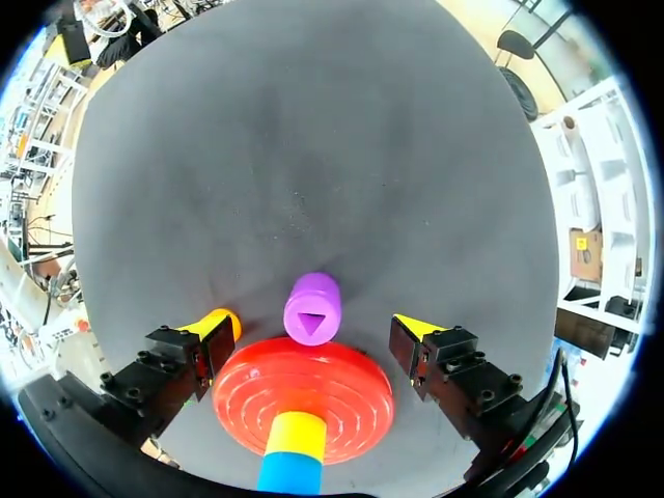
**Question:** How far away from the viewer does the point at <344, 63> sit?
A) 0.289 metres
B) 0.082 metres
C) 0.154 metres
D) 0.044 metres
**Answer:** C)

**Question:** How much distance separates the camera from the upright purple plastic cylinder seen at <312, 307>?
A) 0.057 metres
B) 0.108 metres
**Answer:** B)

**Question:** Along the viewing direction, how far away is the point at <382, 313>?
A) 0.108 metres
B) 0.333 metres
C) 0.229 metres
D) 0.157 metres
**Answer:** D)

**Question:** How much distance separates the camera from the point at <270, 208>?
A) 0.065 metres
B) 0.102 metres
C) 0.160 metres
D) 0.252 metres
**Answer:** C)

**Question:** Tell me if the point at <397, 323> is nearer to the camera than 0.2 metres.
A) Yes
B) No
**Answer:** A)

